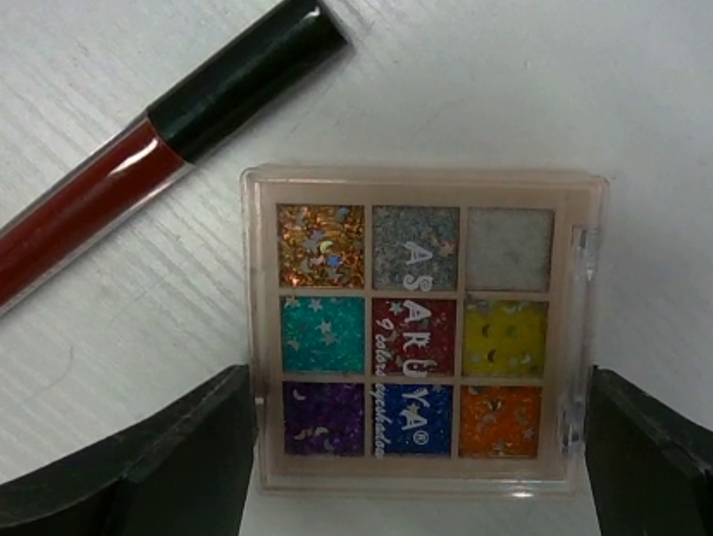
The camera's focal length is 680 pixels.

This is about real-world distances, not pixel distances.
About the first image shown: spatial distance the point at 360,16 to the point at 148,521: 0.10 meters.
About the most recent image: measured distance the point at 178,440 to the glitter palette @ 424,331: 0.06 meters.
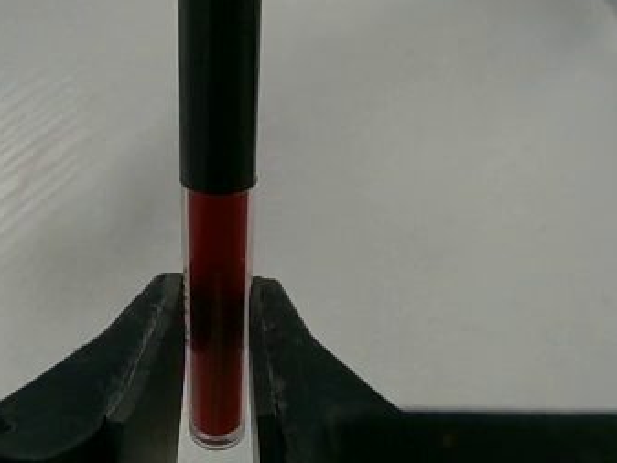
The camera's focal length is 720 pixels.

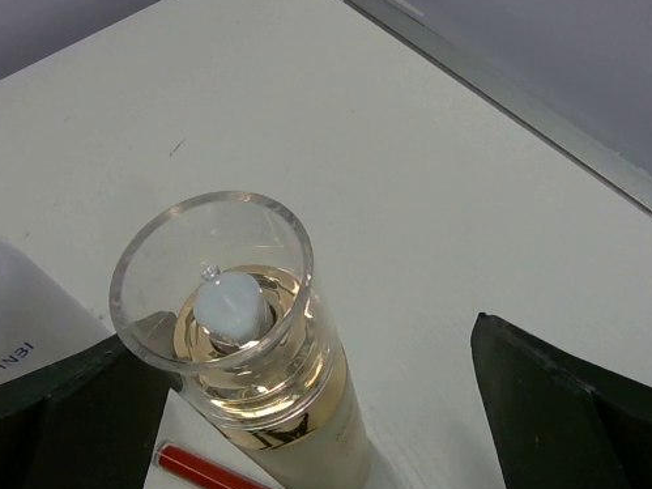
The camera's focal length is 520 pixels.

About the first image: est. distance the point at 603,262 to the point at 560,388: 0.03 meters.
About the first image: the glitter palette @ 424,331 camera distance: 0.14 meters.
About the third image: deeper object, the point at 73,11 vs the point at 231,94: The point at 73,11.
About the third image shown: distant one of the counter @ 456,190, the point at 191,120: The point at 191,120.
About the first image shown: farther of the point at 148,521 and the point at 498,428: The point at 498,428.
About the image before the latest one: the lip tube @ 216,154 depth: 0.12 meters.
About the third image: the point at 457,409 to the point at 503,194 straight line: 0.13 meters.
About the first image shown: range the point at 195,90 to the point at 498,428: 0.09 meters.
